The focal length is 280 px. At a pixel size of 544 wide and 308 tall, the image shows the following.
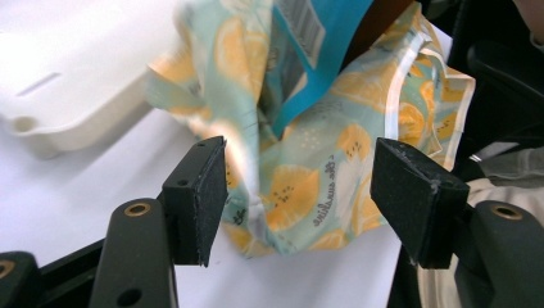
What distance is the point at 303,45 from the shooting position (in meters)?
0.131

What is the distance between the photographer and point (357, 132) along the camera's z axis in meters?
0.169

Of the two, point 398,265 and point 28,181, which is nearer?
point 28,181

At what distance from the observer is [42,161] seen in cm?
21.0

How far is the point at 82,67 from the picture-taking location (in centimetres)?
25.2

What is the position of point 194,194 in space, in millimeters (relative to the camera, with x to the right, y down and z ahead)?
(-20, 10, 73)

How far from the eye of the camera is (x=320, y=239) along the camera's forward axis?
0.181 meters

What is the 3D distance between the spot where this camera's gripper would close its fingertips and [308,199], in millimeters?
63

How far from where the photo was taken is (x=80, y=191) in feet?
0.684

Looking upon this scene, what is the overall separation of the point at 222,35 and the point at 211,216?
0.342ft

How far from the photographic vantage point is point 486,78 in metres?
0.420

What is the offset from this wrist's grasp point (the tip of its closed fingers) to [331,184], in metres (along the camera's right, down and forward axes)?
(0.027, 0.011, 0.057)

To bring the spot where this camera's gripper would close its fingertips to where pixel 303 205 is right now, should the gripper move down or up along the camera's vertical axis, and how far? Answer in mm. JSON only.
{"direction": "down", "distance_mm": 25}

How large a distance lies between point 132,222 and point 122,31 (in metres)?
0.288

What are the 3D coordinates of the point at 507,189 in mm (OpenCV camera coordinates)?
(316, 47, 371)

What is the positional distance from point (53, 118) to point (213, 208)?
212 millimetres

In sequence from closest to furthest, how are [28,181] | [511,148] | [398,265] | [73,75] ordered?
[28,181] < [73,75] < [398,265] < [511,148]

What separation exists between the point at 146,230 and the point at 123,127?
20.9 cm

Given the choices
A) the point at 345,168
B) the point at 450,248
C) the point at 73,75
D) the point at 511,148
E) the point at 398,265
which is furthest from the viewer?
the point at 511,148

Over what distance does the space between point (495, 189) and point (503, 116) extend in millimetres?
161

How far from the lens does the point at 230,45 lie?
148mm

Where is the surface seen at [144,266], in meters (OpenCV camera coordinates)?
(-0.025, 0.022, 0.053)

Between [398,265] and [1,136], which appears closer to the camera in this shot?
[1,136]

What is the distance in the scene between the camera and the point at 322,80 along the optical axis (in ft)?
0.422

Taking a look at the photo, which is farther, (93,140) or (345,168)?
(93,140)

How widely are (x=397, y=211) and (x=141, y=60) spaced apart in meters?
0.276

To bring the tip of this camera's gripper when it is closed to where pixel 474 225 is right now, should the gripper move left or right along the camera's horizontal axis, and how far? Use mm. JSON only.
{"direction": "right", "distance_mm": 40}
